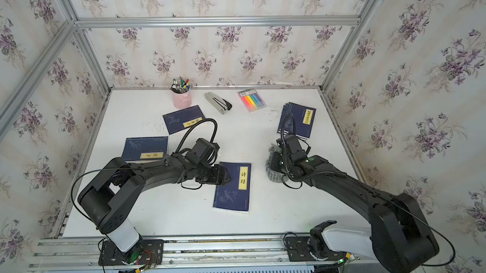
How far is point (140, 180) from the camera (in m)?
0.476
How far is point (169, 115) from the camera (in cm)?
110.9
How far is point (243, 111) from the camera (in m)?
1.148
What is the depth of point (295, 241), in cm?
76.5
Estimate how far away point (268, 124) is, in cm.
109.6
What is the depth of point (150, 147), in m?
0.992
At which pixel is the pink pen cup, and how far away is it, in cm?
(182, 102), 108.1 cm
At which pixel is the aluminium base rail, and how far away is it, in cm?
(269, 250), 76.4 cm
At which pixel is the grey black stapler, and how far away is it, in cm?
(221, 107), 111.9 cm
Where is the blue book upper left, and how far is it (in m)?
(177, 121), 1.086 m
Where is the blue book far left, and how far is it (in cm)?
(138, 149), 98.4 cm
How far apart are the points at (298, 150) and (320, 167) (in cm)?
9.6
